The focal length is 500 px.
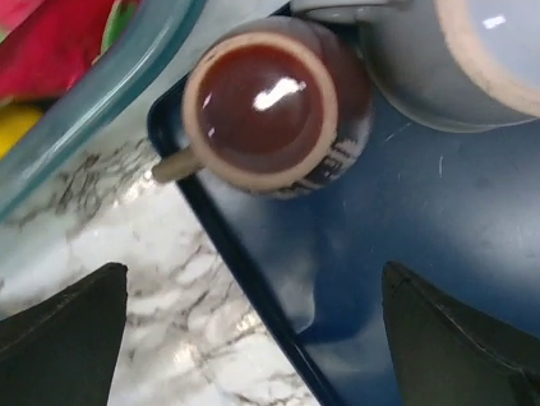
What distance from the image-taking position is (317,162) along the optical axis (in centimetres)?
13.4

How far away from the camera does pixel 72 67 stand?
6.54 inches

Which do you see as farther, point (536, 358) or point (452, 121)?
point (452, 121)

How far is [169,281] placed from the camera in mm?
252

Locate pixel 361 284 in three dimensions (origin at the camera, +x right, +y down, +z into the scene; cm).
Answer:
(4.3, 3.8, 23.2)

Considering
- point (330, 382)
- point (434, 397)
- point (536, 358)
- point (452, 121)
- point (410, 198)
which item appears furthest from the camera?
point (330, 382)

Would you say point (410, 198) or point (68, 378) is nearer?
point (68, 378)

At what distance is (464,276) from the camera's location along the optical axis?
0.734ft

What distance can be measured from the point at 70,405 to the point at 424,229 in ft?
0.54

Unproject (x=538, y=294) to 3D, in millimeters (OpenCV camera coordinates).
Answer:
(120, 41, 220)

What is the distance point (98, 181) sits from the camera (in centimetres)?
24.5

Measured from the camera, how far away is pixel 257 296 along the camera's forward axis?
0.771ft

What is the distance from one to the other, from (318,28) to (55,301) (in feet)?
0.34

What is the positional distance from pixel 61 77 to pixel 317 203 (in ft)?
0.38

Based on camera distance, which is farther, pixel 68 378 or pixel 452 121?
pixel 452 121

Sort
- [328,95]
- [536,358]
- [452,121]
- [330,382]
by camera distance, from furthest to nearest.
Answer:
[330,382], [452,121], [328,95], [536,358]

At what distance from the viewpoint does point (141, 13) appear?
141 mm

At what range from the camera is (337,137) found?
0.13m

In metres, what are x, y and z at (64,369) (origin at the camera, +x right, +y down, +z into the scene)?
(-0.043, 0.035, 0.103)

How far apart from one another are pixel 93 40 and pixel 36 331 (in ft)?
0.34

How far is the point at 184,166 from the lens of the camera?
0.18 metres

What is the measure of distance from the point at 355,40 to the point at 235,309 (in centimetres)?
13.8

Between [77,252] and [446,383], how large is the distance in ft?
0.69
